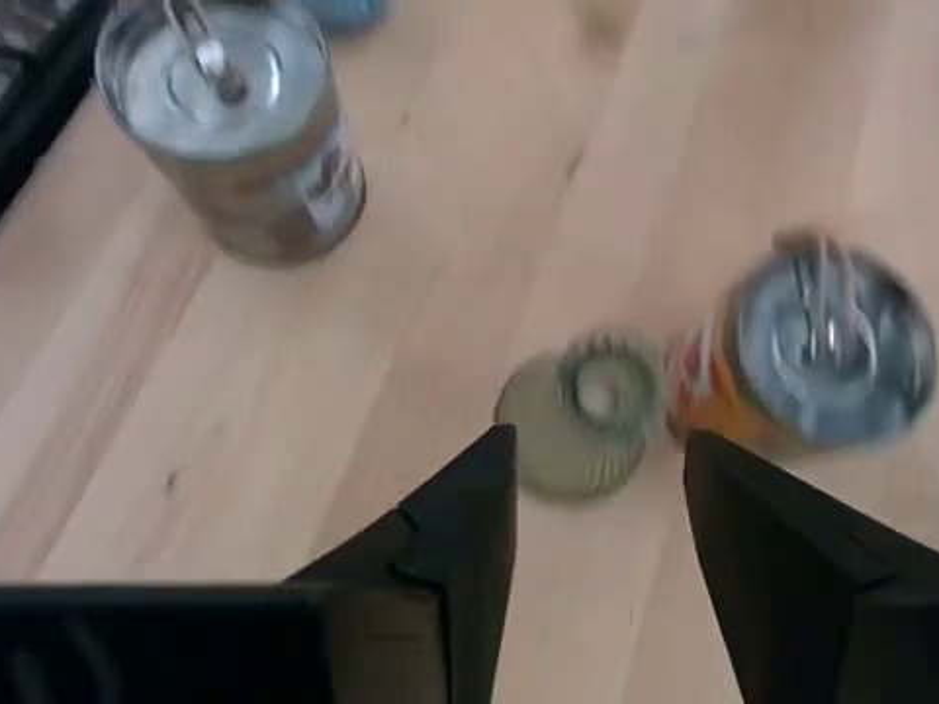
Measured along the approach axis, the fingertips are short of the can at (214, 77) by 5.4 inches.
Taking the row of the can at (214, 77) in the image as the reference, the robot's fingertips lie below it.
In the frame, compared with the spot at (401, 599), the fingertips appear higher.
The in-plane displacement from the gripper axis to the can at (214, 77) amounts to 4.9 inches to the left and 2.6 inches up.
